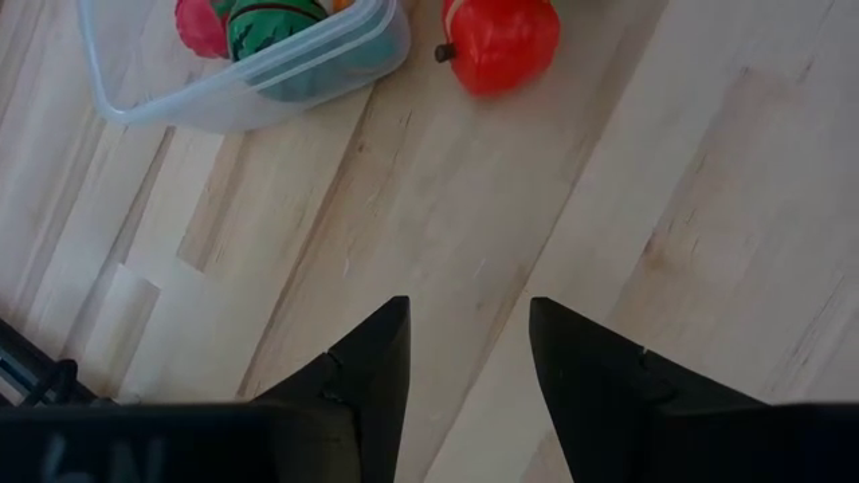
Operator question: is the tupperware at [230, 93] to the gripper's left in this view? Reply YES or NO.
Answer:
YES
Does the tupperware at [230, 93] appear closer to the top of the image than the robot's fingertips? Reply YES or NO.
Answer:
YES.
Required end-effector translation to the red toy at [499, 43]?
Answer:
Estimate: 23 mm right, 76 mm up and 142 mm forward.
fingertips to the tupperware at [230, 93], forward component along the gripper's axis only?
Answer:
143 mm in the pointing direction.
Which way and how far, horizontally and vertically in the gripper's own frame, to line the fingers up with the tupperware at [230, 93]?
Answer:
To center the tupperware at [230, 93] on the tool axis, the gripper moves 117 mm left and 53 mm up.
